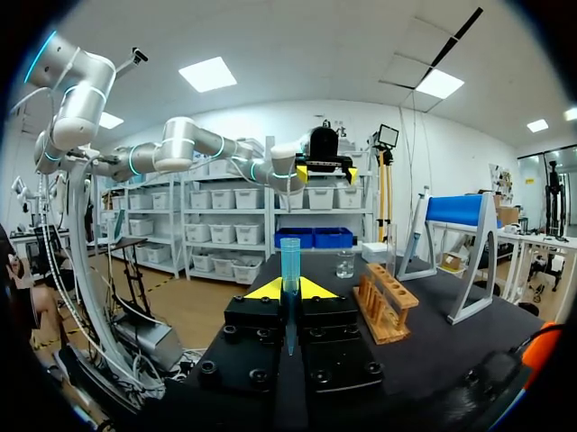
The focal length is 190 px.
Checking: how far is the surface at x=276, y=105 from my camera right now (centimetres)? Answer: Around 260.5 centimetres
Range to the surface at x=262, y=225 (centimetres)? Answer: Around 234.9 centimetres
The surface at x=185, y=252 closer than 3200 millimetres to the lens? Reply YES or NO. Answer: YES
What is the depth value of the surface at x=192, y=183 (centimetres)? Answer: Around 259.6 centimetres
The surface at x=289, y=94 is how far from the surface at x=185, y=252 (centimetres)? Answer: Around 267.3 centimetres
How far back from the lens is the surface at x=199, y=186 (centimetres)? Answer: Around 265.6 centimetres
